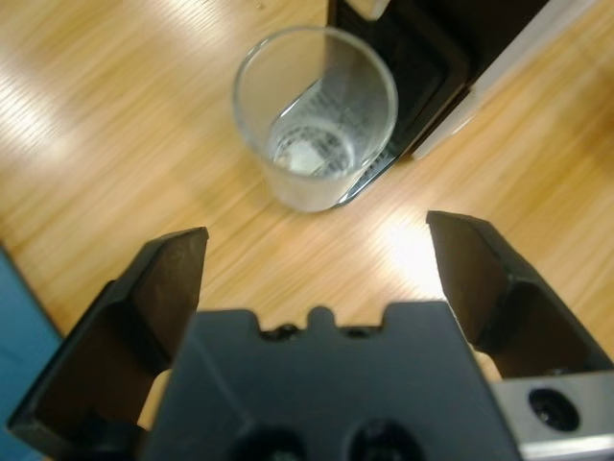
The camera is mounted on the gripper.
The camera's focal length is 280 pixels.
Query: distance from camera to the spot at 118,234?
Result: Close to 22 cm.
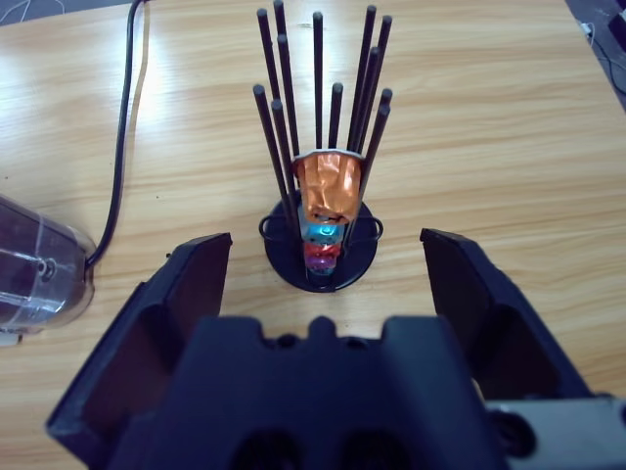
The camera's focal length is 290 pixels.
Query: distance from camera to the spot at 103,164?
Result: Close to 31 cm.
